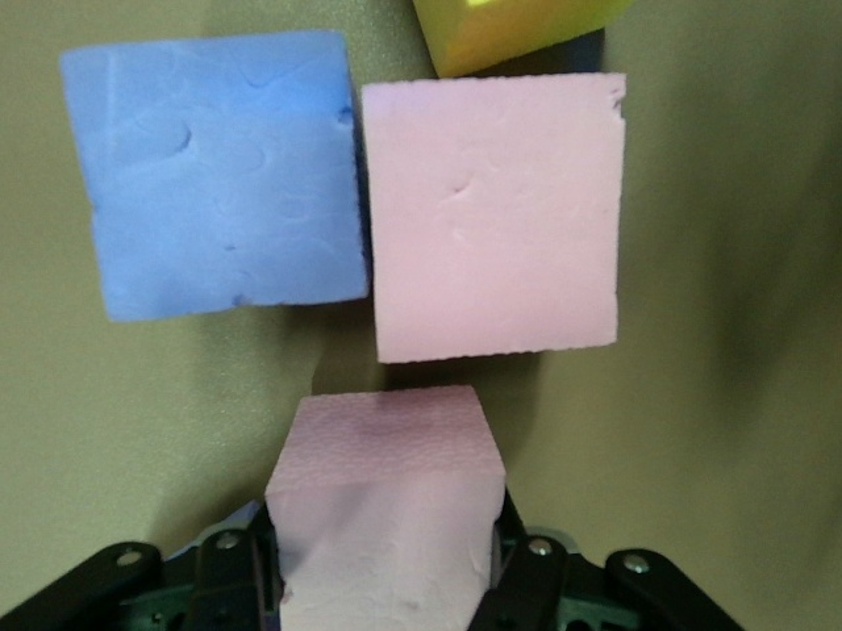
Input: Ignore everything else; how wide is the pale pink block at <495, 174>?
Output: 5.8 centimeters.
Input: How far is the pale pink block at <495, 174> from me, looking through this camera?
Output: 11.5 centimeters.
